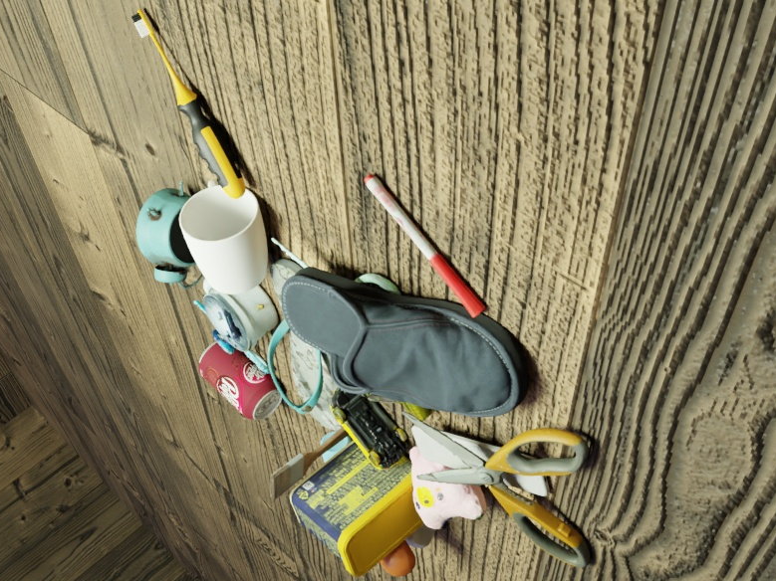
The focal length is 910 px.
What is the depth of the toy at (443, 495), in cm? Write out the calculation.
Edge pixels: (409, 456), (486, 506)
Real span across the line of sight ≈ 9.5 cm
Span in the image = √((486 - 409)² + (506 - 456)²) = 92 px
Depth = focal length × real span / span in the image = 910 × 9.5 / 92 = 94.0 cm
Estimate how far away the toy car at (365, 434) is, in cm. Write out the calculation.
Edge pixels: (337, 389), (397, 462)
Real span across the line of sight ≈ 10.3 cm
Span in the image = √((397 - 337)² + (462 - 389)²) = 94 px
Depth = focal length × real span / span in the image = 910 × 10.3 / 94 = 99.7 cm
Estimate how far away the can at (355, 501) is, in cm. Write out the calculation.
Edge pixels: (316, 537), (408, 460)
Real span across the line of sight ≈ 13.6 cm
Span in the image = √((408 - 316)² + (537 - 460)²) = 120 px
Depth = focal length × real span / span in the image = 910 × 13.6 / 120 = 103.1 cm
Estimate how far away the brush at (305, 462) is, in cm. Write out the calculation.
Edge pixels: (270, 490), (344, 430)
Real span across the line of sight ≈ 10.7 cm
Span in the image = √((344 - 270)² + (490 - 430)²) = 95 px
Depth = focal length × real span / span in the image = 910 × 10.7 / 95 = 102.5 cm
